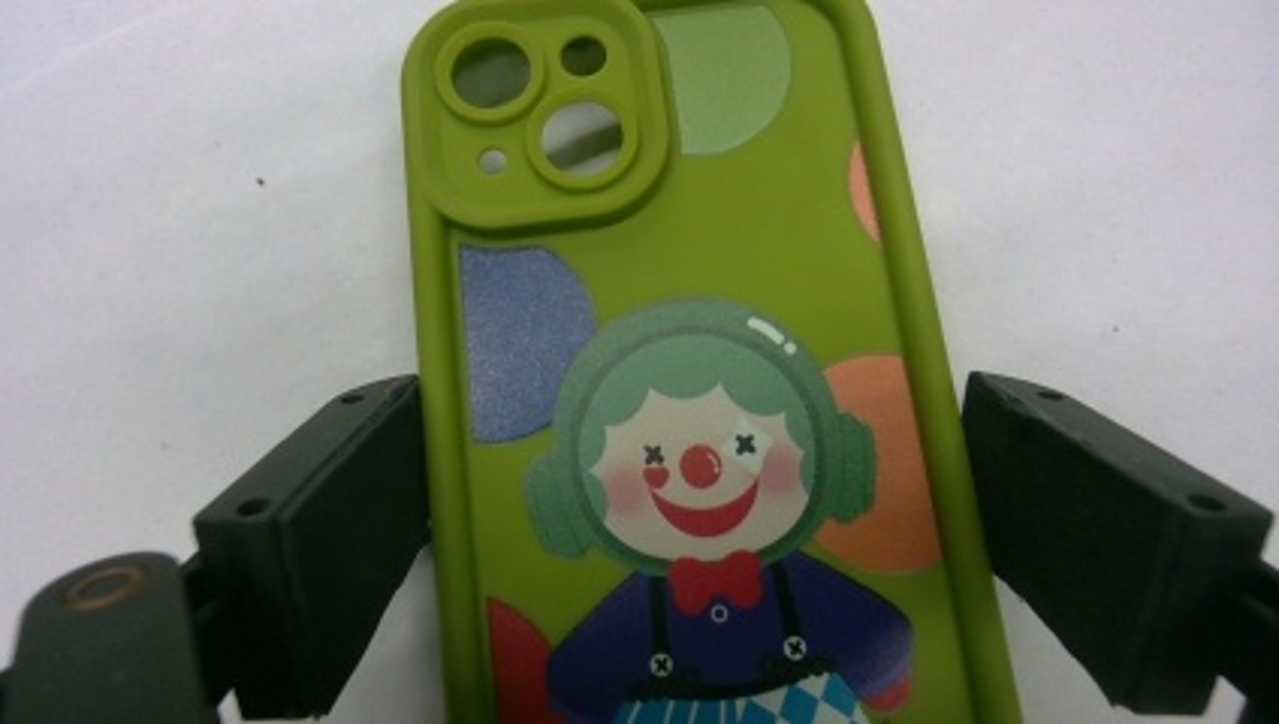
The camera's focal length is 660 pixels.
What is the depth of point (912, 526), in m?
0.09
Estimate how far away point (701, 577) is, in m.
0.08
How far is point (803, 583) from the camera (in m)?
0.08
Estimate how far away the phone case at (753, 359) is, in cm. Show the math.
True span ≈ 7.0 cm
Endpoints: (422, 384), (942, 345)
Span in pixels = √((942 - 422)² + (384 - 345)²) = 521 px
Depth = focal length · true span / span in pixels = 660 · 7.0 / 521 = 8.9 cm
